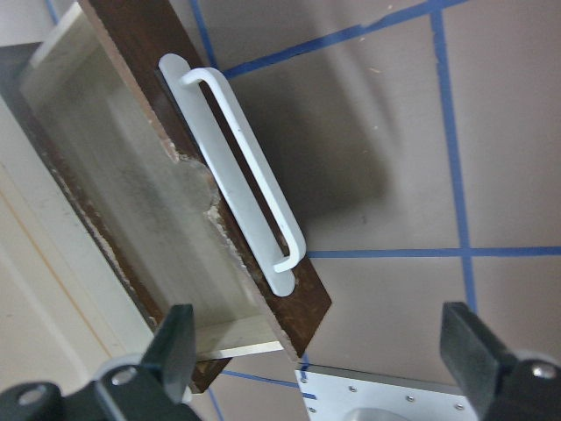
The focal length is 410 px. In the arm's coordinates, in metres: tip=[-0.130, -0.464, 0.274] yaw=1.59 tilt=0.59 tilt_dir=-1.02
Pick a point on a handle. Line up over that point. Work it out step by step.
Handle: pixel (209, 74)
Going straight down, the gripper lands at: (456, 124)
Gap right in the picture ≈ -0.150 m
Gap up in the picture ≈ 0.056 m
Picture right, in the arm's axes = (cos(yaw), sin(yaw)) = (cos(1.59), sin(1.59)) = (-0.019, 1.000)
Picture up, in the arm's axes = (-sin(yaw), cos(yaw)) = (-1.000, -0.019)
Move = gap right * picture right + gap up * picture up = -0.150 * (-0.019, 1.000) + 0.056 * (-1.000, -0.019) = (-0.053, -0.151) m
Goal = tip + move = (-0.130, -0.464) + (-0.053, -0.151) = (-0.183, -0.615) m
Length of the move = sqrt((-0.053)^2 + (-0.151)^2) = 0.160 m
Lined up before moving (within 0.02 m)? 0.160 >= 0.02, so no
